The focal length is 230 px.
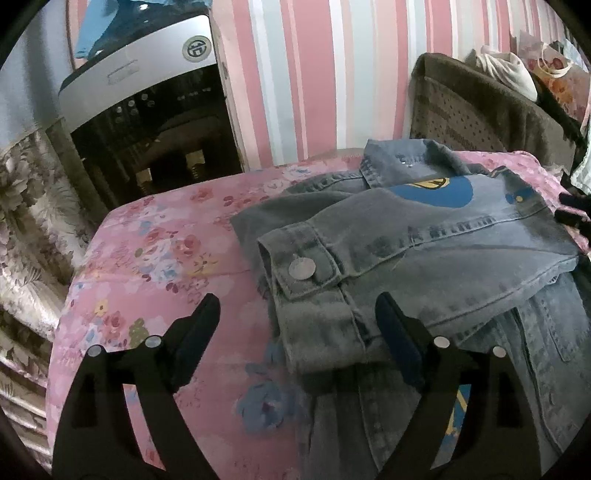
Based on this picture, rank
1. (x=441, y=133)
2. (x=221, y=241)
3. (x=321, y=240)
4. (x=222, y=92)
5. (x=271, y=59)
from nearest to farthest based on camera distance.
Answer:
(x=321, y=240) → (x=221, y=241) → (x=222, y=92) → (x=271, y=59) → (x=441, y=133)

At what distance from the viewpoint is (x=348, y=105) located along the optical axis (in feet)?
2.225

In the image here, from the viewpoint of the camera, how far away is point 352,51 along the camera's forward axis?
0.534 metres

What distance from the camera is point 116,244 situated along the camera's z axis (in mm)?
246

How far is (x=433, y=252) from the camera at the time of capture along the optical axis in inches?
5.44

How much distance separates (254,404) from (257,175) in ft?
0.927

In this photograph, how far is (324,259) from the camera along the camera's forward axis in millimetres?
137

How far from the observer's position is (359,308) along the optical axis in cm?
11.4

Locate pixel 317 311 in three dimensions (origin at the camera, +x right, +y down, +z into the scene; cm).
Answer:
(1.1, 3.7, 11.1)

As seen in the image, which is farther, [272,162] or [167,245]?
[272,162]

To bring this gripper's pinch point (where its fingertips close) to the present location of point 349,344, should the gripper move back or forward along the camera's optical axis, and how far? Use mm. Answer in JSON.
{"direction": "back", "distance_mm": 32}

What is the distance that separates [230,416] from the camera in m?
0.113

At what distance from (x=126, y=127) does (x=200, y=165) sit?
19.5 centimetres

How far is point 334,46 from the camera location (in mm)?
518

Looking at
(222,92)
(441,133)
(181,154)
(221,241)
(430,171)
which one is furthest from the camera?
(441,133)

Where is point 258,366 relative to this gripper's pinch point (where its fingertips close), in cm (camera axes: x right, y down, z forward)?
(-2.6, 5.6, 1.0)

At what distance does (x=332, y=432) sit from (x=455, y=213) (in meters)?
0.181

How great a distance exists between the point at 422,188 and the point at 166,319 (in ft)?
0.810

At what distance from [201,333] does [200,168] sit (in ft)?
1.504

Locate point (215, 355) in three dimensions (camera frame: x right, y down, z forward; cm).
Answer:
(-5.9, 8.8, 14.7)

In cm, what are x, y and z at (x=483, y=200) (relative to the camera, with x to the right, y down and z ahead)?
(19.0, -3.7, 17.0)

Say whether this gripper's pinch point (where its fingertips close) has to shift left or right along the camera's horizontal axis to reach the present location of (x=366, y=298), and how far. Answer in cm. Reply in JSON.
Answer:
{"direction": "right", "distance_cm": 3.9}

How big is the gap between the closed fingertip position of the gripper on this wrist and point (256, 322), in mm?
54

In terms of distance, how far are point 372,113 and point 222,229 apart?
0.738 metres

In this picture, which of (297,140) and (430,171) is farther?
(297,140)

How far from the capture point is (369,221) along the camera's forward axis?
0.505ft

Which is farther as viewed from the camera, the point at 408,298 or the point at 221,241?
the point at 221,241
